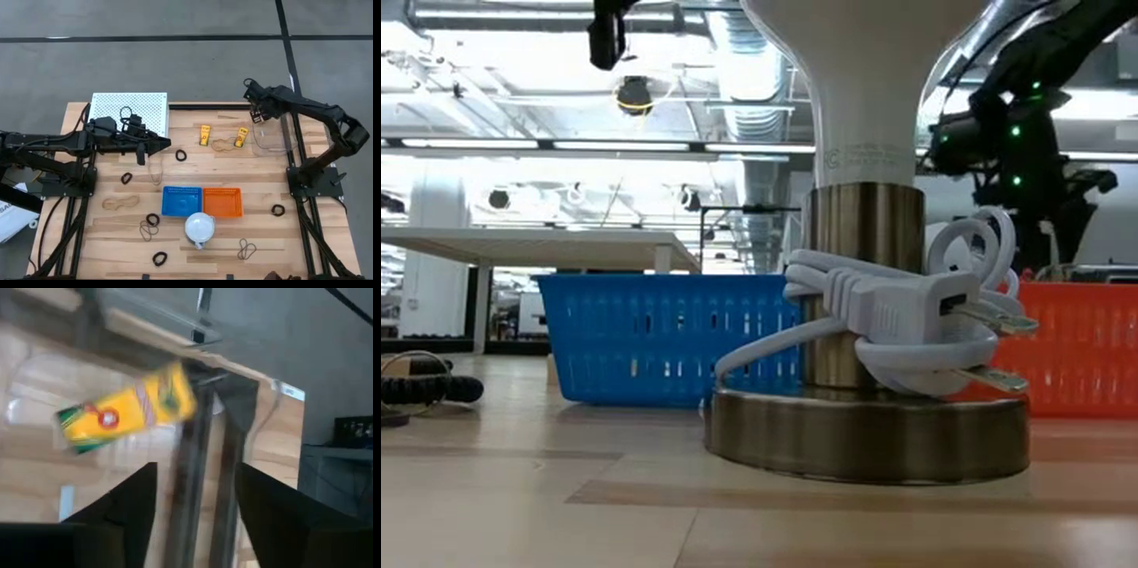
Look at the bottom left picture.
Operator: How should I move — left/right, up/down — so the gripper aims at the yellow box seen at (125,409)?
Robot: 4.8 cm to the left, 0.2 cm up
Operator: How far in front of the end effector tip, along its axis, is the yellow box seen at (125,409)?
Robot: 9.3 cm
